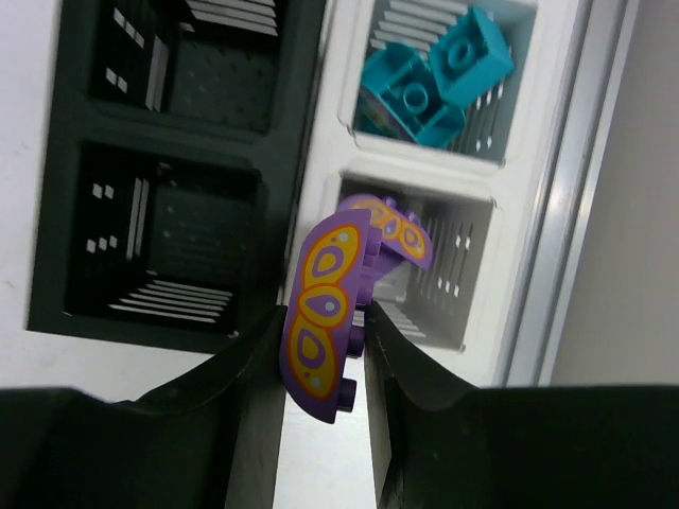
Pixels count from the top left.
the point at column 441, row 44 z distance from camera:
212 millimeters
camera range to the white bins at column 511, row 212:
199 millimeters
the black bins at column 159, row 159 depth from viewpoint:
185 millimeters
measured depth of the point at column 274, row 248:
188 millimeters
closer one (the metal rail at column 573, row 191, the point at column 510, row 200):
the point at column 510, row 200
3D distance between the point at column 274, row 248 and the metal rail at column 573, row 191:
295 millimeters
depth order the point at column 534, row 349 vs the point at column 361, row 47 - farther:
the point at column 534, row 349
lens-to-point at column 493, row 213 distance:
199 millimeters
